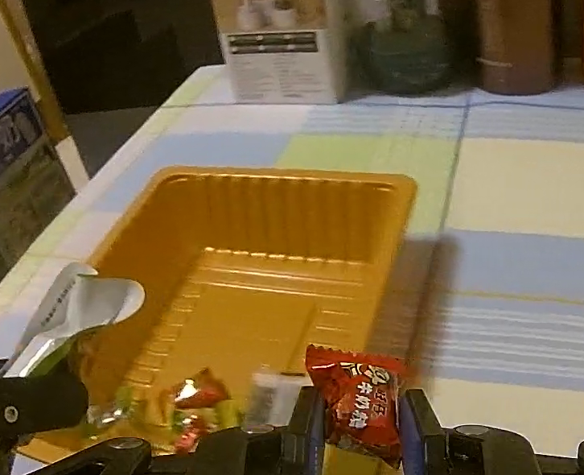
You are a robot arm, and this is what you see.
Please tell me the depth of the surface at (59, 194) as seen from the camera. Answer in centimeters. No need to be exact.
Estimated at 109 cm.

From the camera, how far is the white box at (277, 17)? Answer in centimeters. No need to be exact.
Roughly 64 cm.

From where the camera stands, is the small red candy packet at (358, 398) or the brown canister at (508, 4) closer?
The small red candy packet sits closer.

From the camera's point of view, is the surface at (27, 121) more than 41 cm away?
Yes.

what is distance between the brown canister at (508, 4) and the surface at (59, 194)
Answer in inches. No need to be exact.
Roughly 34 in in a straight line.

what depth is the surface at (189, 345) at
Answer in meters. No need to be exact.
Approximately 0.43 m.

